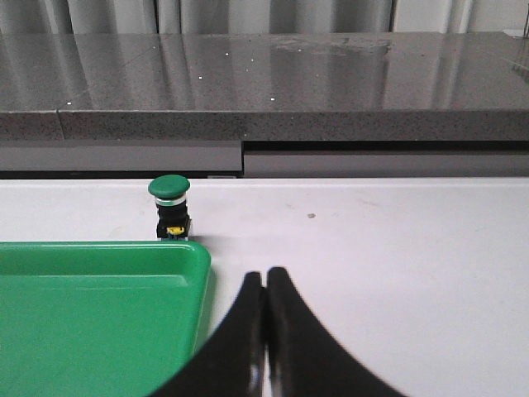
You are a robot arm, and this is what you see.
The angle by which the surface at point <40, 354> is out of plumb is 88°.
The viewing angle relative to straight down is 59°.
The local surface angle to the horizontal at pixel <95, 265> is 70°.
